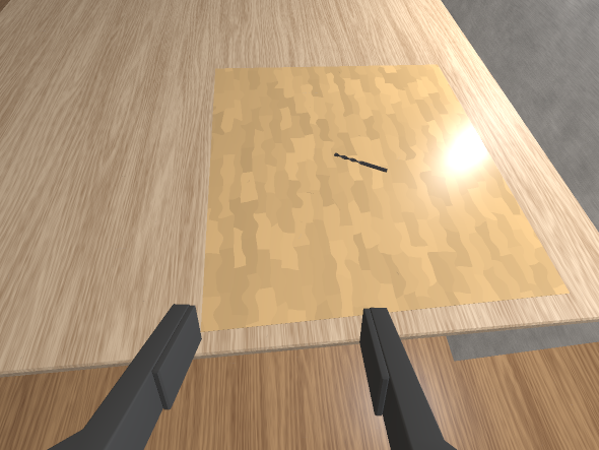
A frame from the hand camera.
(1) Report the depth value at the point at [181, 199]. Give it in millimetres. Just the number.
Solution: 315
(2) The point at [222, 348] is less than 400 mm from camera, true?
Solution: Yes
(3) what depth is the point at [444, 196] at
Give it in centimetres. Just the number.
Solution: 33
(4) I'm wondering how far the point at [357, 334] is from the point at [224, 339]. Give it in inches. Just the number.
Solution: 5
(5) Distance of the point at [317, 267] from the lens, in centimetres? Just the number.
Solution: 28
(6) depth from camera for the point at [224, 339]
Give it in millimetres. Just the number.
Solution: 246
